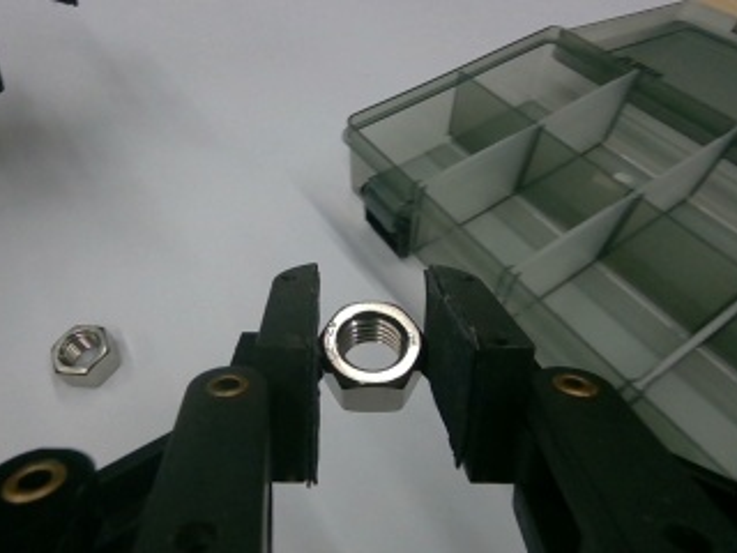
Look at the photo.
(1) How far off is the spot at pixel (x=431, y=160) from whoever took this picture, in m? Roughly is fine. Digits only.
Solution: 0.25
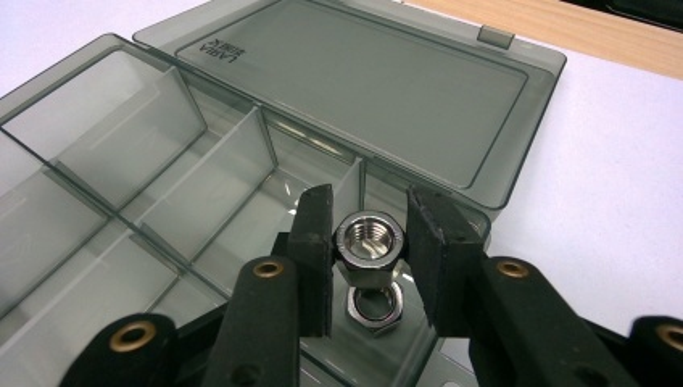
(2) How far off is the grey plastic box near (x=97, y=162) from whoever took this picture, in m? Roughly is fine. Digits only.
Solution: 0.14
